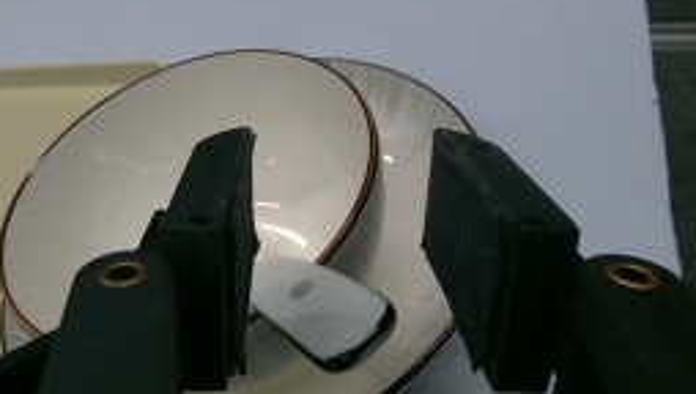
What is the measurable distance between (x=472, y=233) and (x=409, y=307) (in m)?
0.112

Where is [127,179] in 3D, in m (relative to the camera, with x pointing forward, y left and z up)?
(0.201, 0.077, 0.006)

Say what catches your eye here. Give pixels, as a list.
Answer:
- spoon [324,318]
- bowl [176,168]

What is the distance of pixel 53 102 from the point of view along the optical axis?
34.9 cm

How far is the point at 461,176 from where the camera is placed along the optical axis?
0.298 feet

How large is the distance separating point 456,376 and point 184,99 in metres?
0.130

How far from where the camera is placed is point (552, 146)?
0.254 meters

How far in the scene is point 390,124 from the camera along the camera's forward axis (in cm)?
24.5

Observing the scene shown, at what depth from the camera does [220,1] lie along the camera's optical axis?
0.393 m

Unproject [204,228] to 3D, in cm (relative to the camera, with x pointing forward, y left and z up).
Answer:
(7.3, 1.8, -0.4)

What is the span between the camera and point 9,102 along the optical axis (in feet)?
1.181

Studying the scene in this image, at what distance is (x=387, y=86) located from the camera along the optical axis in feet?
0.808

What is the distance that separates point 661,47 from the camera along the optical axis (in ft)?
4.370

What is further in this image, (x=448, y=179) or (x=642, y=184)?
(x=642, y=184)

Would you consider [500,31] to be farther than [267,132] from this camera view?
Yes

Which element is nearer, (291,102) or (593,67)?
(291,102)

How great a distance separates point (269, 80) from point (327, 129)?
28 millimetres

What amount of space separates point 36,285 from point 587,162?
20.4 centimetres
